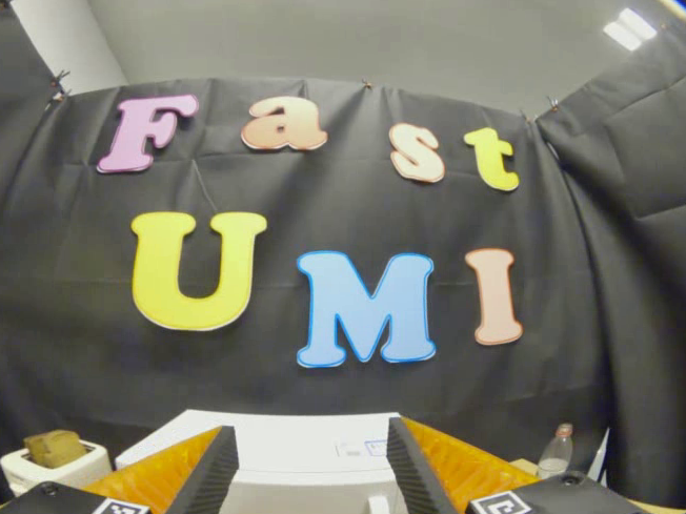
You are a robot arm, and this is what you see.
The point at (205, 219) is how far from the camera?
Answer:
816mm
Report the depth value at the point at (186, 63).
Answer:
2354mm
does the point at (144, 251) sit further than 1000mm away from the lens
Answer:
no
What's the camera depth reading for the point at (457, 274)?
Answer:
903mm
